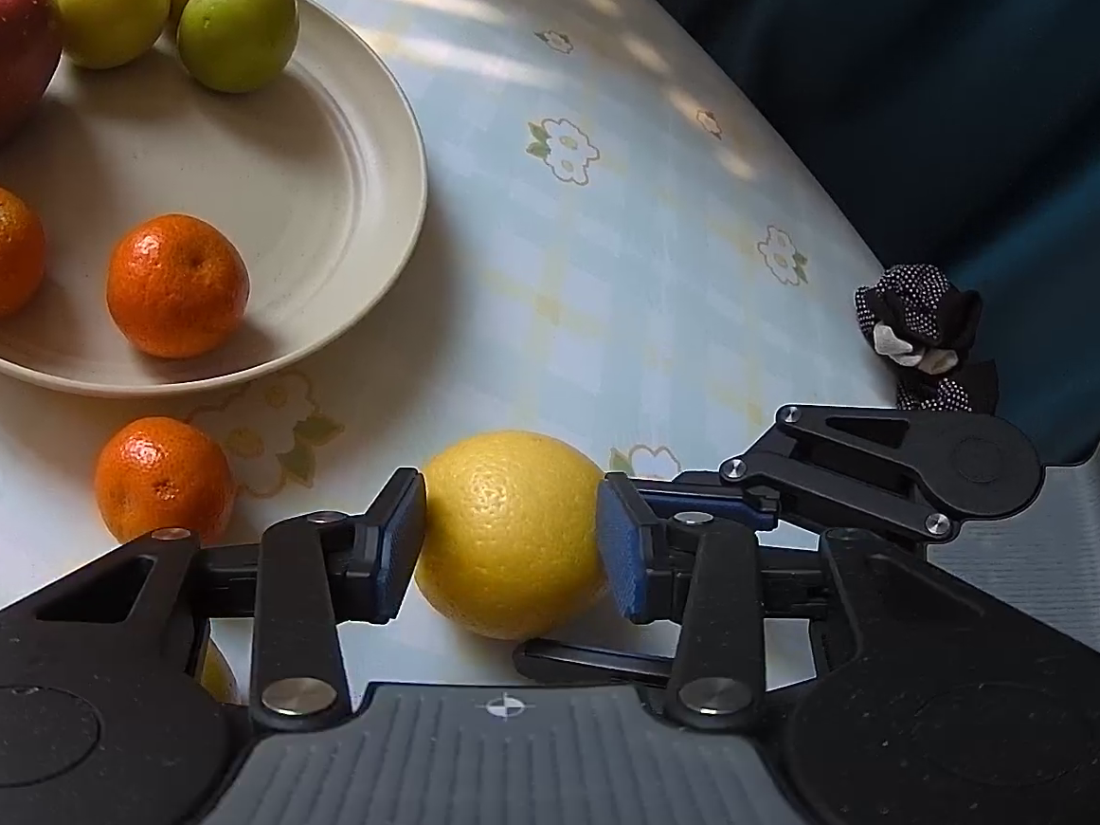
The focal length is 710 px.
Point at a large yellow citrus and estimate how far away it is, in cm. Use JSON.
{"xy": [507, 557], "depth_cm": 14.5}
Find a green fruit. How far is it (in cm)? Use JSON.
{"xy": [238, 26], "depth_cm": 21.5}
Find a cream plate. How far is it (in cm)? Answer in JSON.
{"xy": [307, 172], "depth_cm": 24.3}
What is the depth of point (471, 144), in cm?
30.1
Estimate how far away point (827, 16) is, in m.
0.48
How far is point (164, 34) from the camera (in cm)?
24.1
